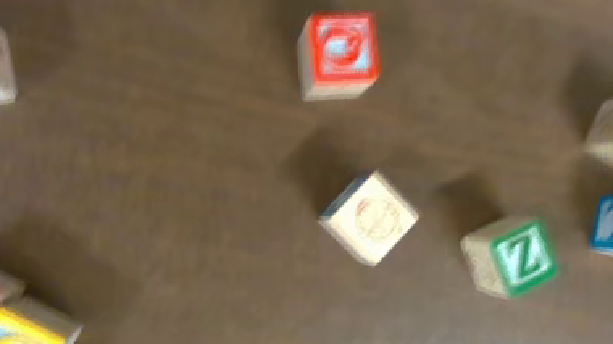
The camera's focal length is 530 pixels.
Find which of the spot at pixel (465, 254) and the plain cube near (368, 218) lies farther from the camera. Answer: Probably the spot at pixel (465, 254).
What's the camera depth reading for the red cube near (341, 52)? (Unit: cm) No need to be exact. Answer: 24 centimeters from the camera.
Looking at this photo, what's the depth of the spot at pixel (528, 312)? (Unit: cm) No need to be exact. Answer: I'd estimate 28 centimeters.
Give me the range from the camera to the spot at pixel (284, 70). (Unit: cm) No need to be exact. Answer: 27 centimeters, roughly.
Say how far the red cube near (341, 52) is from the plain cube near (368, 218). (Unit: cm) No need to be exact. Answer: Around 8 centimeters, point to point.
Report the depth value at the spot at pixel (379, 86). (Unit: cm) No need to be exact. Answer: 28 centimeters from the camera.
